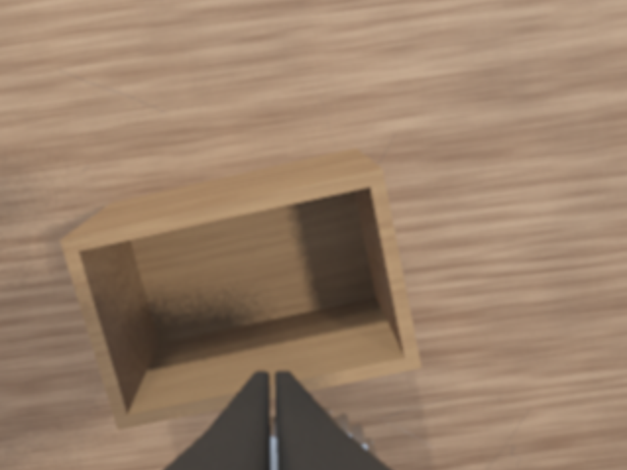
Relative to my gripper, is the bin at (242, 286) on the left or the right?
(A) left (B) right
(A)
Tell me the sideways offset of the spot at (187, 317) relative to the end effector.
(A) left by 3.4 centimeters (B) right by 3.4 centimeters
(A)
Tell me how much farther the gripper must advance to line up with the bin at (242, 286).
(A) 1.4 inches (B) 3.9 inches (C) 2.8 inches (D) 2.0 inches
(B)
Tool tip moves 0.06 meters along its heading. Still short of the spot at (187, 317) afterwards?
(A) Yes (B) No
(A)
